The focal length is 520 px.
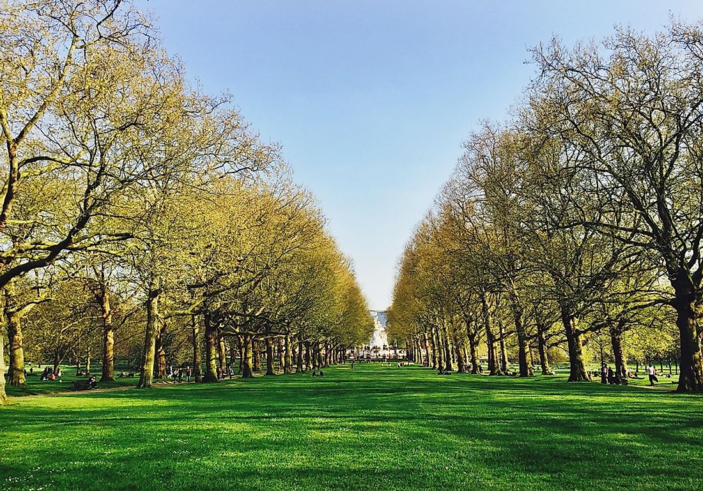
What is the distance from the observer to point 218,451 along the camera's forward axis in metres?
11.0

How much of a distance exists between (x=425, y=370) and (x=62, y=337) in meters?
43.1

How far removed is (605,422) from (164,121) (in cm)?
1716

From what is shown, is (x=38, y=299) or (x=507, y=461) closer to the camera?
(x=507, y=461)

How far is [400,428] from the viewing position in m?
13.8

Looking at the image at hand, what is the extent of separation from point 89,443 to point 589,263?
966 inches

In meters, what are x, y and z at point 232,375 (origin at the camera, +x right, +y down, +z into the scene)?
(-12.25, 13.39, 53.75)

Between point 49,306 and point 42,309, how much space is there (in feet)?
5.34

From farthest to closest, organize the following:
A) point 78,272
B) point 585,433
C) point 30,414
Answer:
point 78,272
point 30,414
point 585,433

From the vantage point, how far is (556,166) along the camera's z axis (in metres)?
26.8

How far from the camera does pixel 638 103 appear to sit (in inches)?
867

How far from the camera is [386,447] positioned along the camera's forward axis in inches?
447

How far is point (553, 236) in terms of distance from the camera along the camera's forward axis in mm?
26641

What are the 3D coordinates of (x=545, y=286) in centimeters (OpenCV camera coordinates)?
(1001, 211, 2700)

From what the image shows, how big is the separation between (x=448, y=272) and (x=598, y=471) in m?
34.9

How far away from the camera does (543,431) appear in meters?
13.0

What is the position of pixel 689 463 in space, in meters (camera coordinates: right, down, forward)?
(6.13, 3.97, 9.50)

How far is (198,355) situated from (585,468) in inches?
1519

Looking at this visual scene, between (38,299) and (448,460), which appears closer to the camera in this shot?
(448,460)

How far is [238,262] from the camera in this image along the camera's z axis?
34656mm

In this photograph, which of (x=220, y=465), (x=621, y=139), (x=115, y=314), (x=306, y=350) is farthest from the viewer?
(x=306, y=350)

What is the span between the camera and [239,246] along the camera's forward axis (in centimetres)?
3331

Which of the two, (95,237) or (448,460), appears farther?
(95,237)
